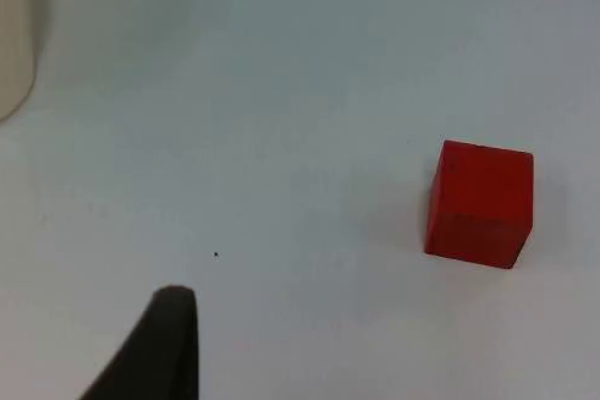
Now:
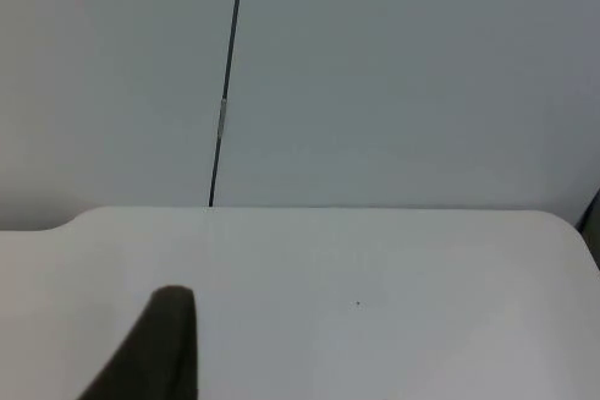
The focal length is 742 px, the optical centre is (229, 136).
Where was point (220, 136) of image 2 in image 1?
out of view
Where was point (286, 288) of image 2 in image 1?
out of view
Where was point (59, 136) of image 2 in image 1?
out of view
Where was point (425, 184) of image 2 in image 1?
out of view
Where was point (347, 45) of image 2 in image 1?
out of view
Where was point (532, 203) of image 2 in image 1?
out of view
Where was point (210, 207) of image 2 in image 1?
out of view
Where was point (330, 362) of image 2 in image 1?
out of view
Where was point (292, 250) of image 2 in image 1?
out of view
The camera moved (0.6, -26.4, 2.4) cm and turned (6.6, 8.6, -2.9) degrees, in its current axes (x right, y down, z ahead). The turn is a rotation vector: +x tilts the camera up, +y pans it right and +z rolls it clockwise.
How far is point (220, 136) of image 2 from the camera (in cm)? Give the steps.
Same point in image 1: out of view, so can't triangulate
Estimated depth ≈ 66.6 cm
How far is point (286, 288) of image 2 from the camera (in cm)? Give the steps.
Same point in image 1: out of view, so can't triangulate
Estimated depth ≈ 67.6 cm
